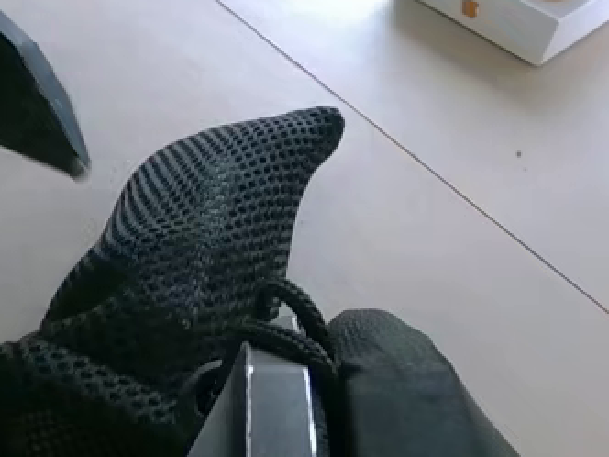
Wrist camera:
Question: distance from the point at (x=189, y=237) to the point at (x=310, y=417)?
[A] 16.8 centimetres
[B] 10.6 centimetres
[C] 6.7 centimetres
Answer: [B] 10.6 centimetres

Question: Which is the more faraway one, the point at (x=558, y=155) or the point at (x=441, y=413)?
[A] the point at (x=441, y=413)
[B] the point at (x=558, y=155)
Answer: [B] the point at (x=558, y=155)

Question: Tell me which of the point at (x=188, y=158) and the point at (x=510, y=0) is more distant from the lens.
[A] the point at (x=510, y=0)
[B] the point at (x=188, y=158)
Answer: [A] the point at (x=510, y=0)

